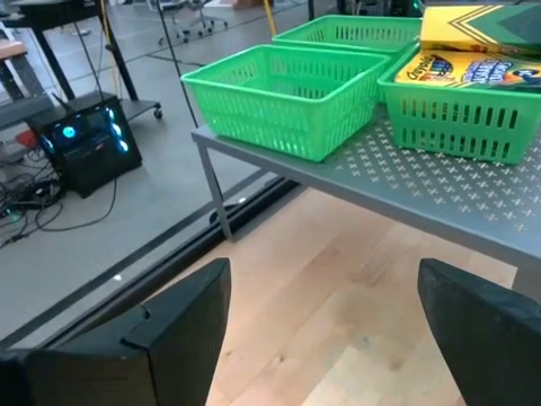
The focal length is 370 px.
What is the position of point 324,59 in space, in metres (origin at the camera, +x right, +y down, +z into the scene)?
(0.051, -0.137, 0.347)

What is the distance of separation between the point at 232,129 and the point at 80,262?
1.72 meters

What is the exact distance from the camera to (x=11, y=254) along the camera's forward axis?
1.91 meters

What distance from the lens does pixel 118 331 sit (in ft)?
0.21

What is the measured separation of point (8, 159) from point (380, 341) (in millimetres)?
2677

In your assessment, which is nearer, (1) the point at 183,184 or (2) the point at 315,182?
(2) the point at 315,182

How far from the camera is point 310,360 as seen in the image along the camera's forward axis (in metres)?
0.32

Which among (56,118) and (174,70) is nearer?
(56,118)

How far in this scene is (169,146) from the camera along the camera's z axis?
8.642 feet

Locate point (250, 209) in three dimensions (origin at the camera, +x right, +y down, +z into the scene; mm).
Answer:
(-26, 8, 495)

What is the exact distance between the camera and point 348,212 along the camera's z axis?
0.48 metres

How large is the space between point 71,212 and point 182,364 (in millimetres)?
2342

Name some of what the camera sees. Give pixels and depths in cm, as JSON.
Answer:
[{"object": "yellow-green crayon box", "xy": [484, 47], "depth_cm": 27.1}]

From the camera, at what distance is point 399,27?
1.292 ft

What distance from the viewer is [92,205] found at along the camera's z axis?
2.16 metres

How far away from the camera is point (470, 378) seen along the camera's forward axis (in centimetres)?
7.9

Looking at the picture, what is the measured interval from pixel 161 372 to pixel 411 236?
408 mm

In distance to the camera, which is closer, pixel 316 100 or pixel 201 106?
pixel 316 100
